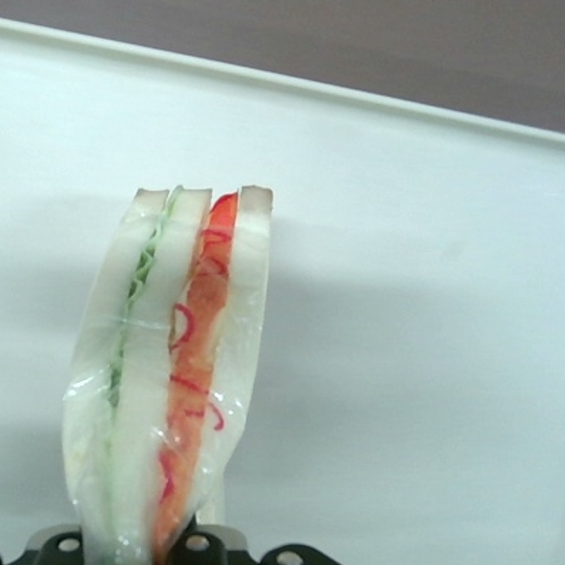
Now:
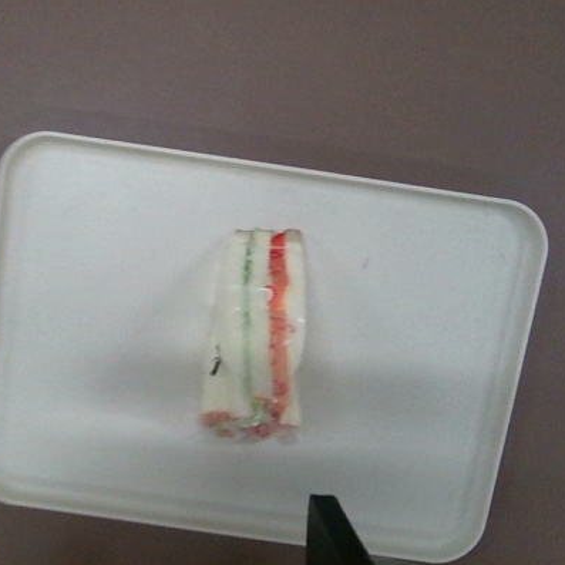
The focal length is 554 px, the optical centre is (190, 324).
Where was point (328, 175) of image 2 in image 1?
[407, 108]
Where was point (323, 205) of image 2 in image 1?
[396, 156]
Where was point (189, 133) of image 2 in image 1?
[189, 24]
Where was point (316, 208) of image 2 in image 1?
[385, 161]
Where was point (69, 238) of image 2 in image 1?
out of view
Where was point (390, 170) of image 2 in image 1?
[502, 103]
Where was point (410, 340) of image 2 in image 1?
[501, 362]
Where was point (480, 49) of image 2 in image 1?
out of view
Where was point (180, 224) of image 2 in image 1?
[169, 179]
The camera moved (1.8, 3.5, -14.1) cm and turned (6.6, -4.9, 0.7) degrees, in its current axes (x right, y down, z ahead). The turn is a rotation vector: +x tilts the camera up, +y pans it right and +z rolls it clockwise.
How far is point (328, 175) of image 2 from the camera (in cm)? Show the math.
In image 1: (407, 108)
Lens distortion: small
Without the rotation = (407, 108) rotated by (-6.6, 4.9, -0.7) degrees = (452, 169)
Disparity in x = 452 - 328 = 124 px
Pixels from centre = 452 - 190 = 262 px
Depth = (focal length * move right - pixels from centre * move ahead) / disparity = (554 * 1.8 - 262 * (-14.1)) / 124 = (997.2 - (-3694.2)) / 124 = 4691.4 / 124 = 37.8 cm
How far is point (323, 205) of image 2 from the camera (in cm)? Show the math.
In image 1: (396, 156)
Lens distortion: small
Without the rotation = (396, 156) rotated by (-6.6, 4.9, -0.7) degrees = (443, 216)
Disparity in x = 443 - 323 = 120 px
Pixels from centre = 443 - 190 = 253 px
Depth = (focal length * move right - pixels from centre * move ahead) / disparity = (554 * 1.8 - 253 * (-14.1)) / 120 = (997.2 - (-3567.3)) / 120 = 4564.5 / 120 = 38.0 cm
